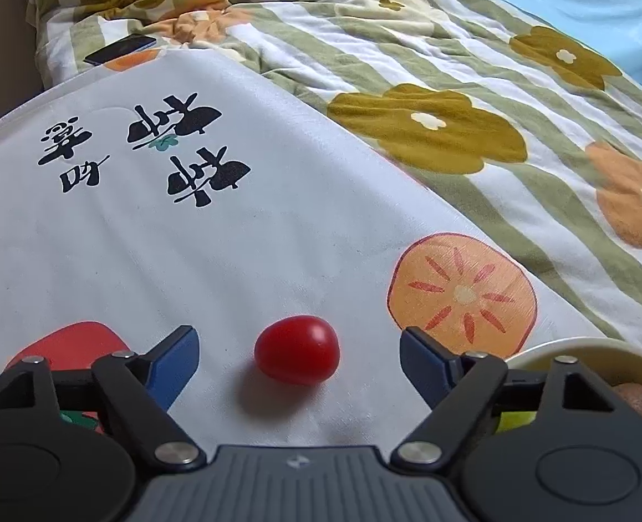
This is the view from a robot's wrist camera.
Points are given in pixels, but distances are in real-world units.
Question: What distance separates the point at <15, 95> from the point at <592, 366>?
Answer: roughly 1460 millimeters

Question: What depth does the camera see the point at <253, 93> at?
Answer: roughly 305 millimeters

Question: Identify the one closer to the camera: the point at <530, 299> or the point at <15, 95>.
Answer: the point at <530, 299>

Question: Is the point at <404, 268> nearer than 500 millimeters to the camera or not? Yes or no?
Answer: yes

